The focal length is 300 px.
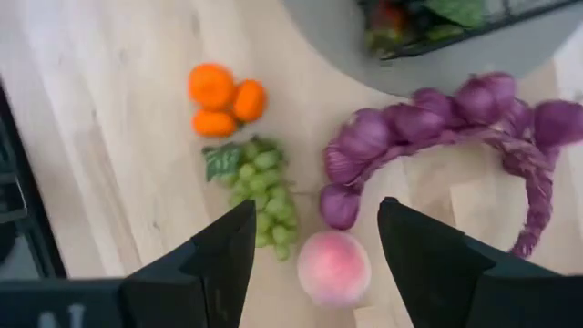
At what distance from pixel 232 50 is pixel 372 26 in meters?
0.15

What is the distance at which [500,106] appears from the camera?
0.839ft

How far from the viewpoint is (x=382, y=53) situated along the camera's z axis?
1.004ft

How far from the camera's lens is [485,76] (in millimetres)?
261

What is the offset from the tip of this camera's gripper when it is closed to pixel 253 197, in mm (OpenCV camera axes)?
(-50, 16, 194)

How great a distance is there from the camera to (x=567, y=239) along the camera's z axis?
347 mm

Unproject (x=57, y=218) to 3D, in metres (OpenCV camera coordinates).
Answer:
(-0.276, 0.064, 0.344)

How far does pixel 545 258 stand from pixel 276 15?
42.3 centimetres

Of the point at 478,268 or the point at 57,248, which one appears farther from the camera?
the point at 57,248

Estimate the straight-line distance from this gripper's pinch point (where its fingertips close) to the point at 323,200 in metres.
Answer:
0.20

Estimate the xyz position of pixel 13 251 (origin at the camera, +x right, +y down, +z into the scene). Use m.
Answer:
(-0.291, 0.091, 0.305)

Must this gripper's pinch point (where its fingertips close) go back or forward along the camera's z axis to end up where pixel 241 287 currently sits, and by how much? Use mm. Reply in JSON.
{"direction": "back", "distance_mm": 23}

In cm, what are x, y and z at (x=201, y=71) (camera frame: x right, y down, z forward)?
(-8.6, -8.8, 28.2)

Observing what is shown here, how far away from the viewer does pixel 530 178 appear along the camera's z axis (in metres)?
0.29

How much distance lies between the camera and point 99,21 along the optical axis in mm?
321

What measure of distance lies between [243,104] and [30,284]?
0.27 meters

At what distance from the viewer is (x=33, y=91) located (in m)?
0.33

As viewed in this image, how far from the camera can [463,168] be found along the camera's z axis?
13.40 inches

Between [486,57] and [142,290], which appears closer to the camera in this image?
[142,290]

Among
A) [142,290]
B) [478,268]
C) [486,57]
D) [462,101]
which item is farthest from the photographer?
[486,57]

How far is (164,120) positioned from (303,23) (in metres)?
0.19

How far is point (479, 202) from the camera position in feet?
1.13

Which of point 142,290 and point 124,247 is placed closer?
point 142,290

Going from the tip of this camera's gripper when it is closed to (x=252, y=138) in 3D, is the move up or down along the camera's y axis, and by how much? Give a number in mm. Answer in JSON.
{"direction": "up", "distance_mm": 45}

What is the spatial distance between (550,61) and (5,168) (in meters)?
0.61

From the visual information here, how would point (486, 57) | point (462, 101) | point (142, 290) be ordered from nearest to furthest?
1. point (142, 290)
2. point (462, 101)
3. point (486, 57)

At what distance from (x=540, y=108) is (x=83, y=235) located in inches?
20.05
